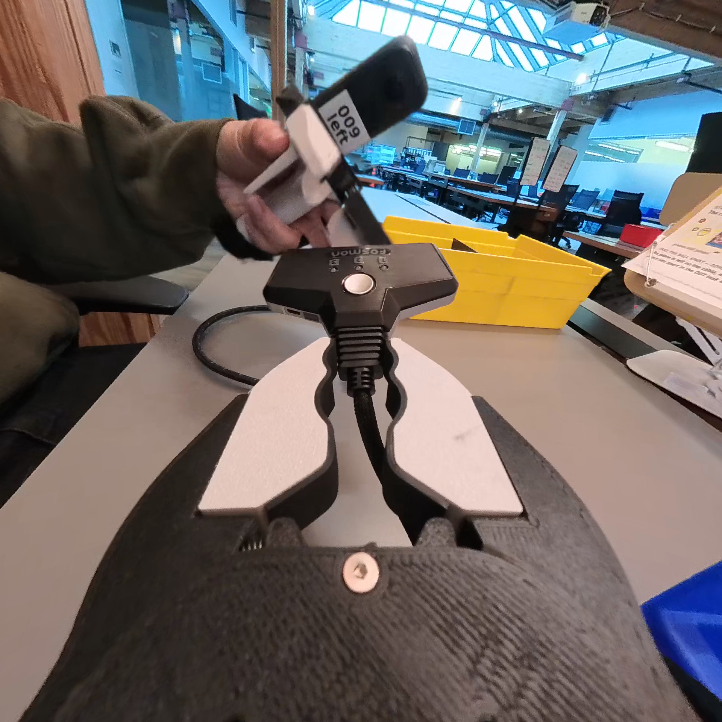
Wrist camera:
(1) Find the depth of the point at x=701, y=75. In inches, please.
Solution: Around 193.0 inches.
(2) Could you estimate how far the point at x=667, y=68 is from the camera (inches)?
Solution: Around 194.3 inches.
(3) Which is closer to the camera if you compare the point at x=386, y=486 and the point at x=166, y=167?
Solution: The point at x=386, y=486.
